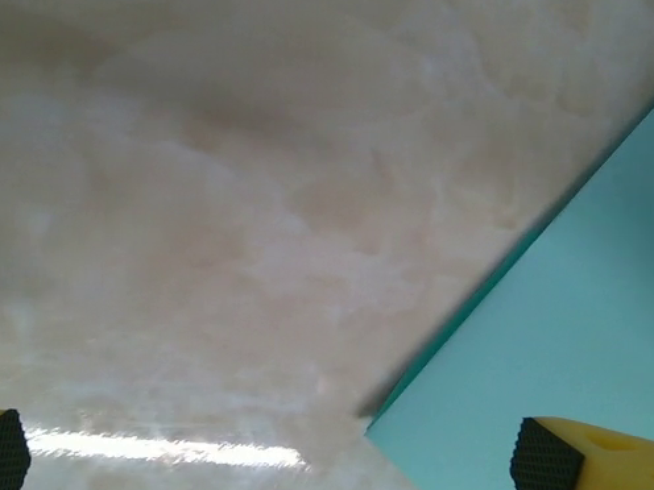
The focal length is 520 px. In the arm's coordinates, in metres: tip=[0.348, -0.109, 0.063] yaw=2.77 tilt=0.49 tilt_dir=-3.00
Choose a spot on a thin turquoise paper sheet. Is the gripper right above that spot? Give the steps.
Thin turquoise paper sheet: at (564, 312)
Where the gripper would land: (188, 339)
Gap right in the image: about 0.148 m
Gap up in the image: about -0.013 m (as if seen from straight overhead; perspective puts the point's pixel above the landing spot)
Image right, in the arm's axes = (cos(yaw), sin(yaw)) = (cos(2.77), sin(2.77)) = (-0.932, 0.363)
Image up, in the arm's axes = (-sin(yaw), cos(yaw)) = (-0.363, -0.932)
Move = gap right * image right + gap up * image up = 0.148 * (-0.932, 0.363) + (-0.013) * (-0.363, -0.932) = (-0.133, 0.066) m
Goal = tip + move = (0.348, -0.109) + (-0.133, 0.066) = (0.215, -0.043) m
Distance to move = sqrt((-0.133)^2 + 0.066^2) = 0.148 m
Lined up (within 0.02 m)? 0.148 >= 0.02, so no
